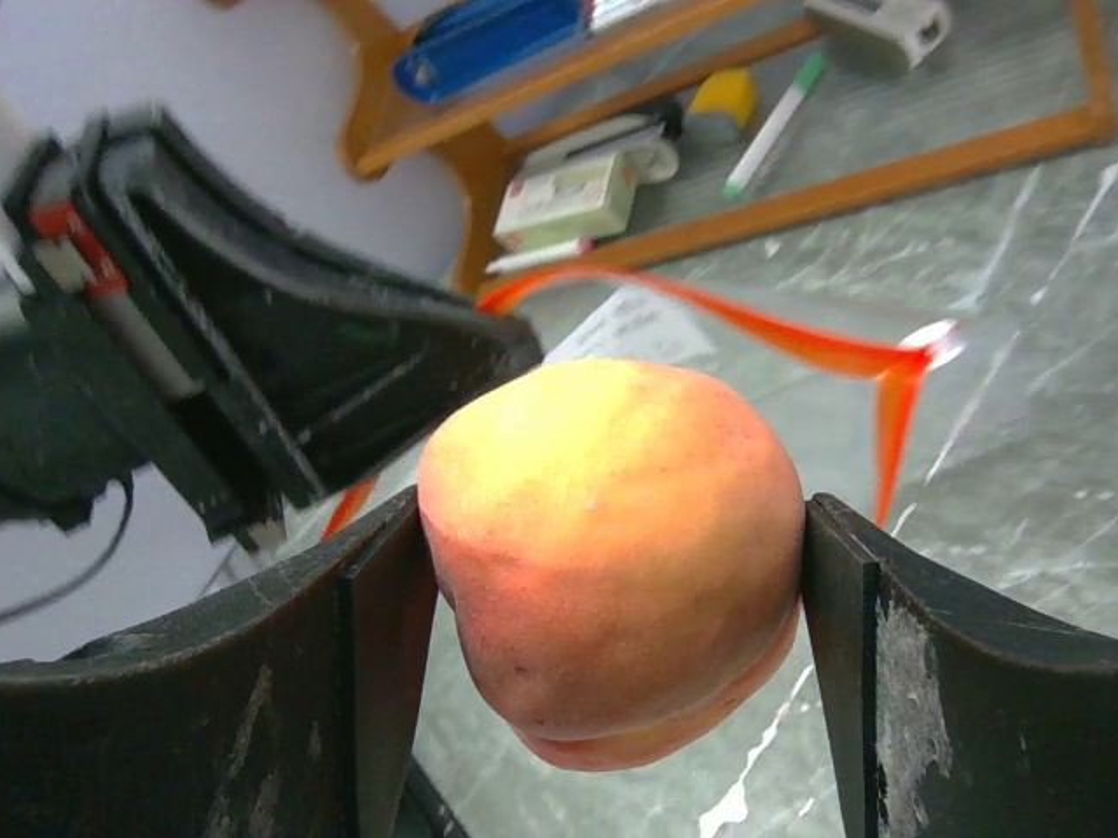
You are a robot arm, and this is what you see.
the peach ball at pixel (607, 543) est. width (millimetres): 61
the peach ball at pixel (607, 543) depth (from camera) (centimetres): 11.2
